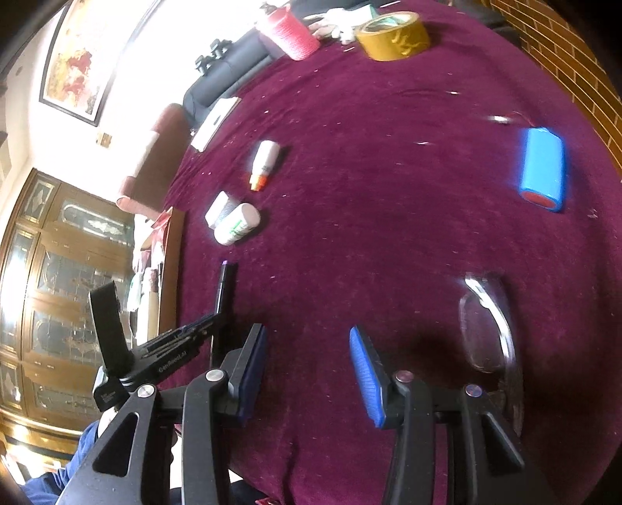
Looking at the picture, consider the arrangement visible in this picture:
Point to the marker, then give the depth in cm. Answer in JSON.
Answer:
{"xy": [223, 287], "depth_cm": 28.5}

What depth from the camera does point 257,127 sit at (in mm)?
389

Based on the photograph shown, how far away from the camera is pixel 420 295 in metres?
0.150

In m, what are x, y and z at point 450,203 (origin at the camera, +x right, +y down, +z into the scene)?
(0.107, -0.048, 0.150)

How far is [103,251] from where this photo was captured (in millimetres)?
2398

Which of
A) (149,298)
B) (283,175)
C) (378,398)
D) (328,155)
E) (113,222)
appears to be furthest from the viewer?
(113,222)

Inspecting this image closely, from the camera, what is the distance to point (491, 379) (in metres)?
0.102

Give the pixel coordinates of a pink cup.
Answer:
(289, 33)

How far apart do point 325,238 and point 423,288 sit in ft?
0.330

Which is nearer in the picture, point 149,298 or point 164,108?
point 149,298

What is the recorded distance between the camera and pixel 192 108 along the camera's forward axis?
4.386 ft

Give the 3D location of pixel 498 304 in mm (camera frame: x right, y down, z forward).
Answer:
(119, 23, 112)

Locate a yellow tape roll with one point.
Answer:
[393,35]

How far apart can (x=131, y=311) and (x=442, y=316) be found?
0.566 metres

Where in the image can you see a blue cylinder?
[542, 168]

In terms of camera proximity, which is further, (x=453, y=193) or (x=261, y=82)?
(x=261, y=82)

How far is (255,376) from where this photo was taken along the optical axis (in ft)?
0.278

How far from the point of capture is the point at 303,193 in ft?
0.832

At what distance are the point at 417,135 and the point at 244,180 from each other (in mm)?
263

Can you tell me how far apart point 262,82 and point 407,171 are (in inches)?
21.42

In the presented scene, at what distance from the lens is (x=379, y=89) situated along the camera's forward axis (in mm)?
226
